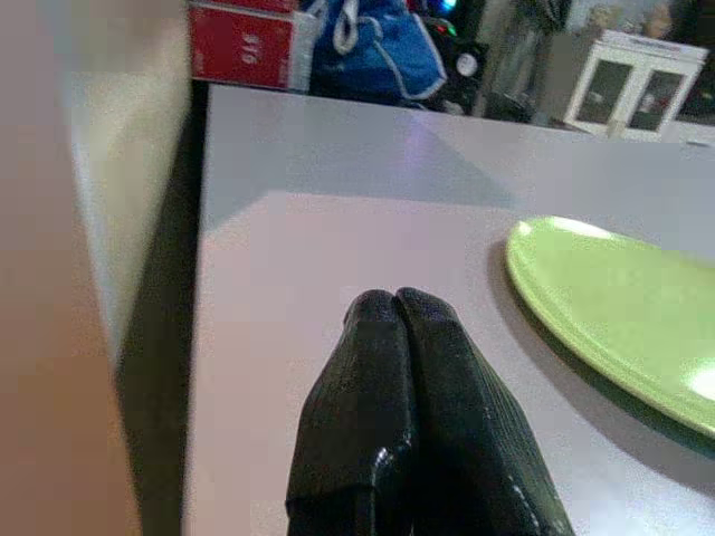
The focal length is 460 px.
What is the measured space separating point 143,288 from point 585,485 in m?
0.287

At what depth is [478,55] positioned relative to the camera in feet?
3.521

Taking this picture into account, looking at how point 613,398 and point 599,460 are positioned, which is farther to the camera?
point 613,398

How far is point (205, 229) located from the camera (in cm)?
30.7

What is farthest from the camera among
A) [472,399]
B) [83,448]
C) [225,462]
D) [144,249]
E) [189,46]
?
[189,46]

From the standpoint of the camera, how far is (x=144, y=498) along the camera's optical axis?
1.042 feet

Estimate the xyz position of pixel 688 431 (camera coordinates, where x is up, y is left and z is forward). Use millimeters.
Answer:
(-76, -154, 216)

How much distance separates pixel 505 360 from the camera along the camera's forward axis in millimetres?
239

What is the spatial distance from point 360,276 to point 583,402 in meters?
0.140

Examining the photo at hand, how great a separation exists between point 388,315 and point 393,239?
26.1cm

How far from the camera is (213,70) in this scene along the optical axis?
2.340ft

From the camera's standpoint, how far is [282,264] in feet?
0.938

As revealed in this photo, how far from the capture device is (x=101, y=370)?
0.238 meters

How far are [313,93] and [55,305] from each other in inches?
27.16

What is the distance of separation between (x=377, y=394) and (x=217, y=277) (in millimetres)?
218

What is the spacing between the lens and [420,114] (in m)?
0.745

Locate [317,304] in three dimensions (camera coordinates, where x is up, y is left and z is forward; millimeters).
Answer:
(-19, 25, 256)

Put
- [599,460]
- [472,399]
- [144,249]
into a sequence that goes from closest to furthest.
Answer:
[472,399] < [599,460] < [144,249]

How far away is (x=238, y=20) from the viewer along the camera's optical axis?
0.687 metres

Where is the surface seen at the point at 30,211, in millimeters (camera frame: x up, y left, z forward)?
(23, 133, 182)

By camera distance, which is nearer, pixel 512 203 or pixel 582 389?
pixel 582 389

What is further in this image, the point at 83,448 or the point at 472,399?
the point at 83,448

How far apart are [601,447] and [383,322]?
6.77 inches
